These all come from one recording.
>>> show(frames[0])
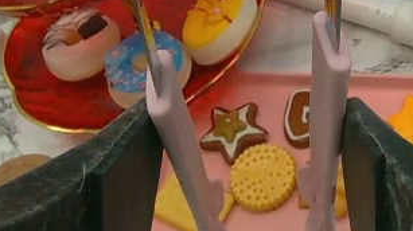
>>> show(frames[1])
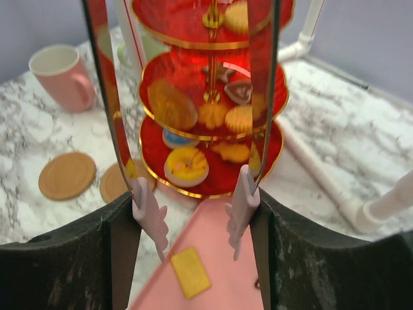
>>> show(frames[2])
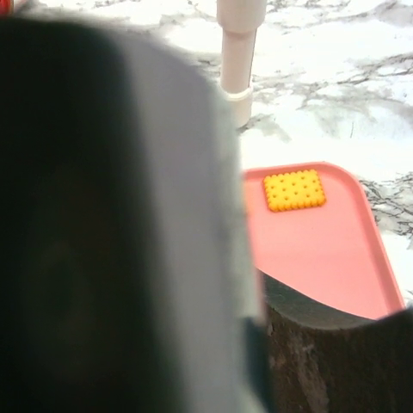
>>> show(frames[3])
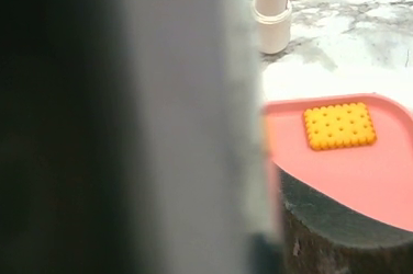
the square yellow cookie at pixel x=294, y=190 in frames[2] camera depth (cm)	28.5
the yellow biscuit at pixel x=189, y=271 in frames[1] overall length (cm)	5.6
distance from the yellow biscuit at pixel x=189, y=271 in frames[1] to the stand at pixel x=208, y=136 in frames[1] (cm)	17.9
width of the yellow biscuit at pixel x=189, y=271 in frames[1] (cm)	3.6
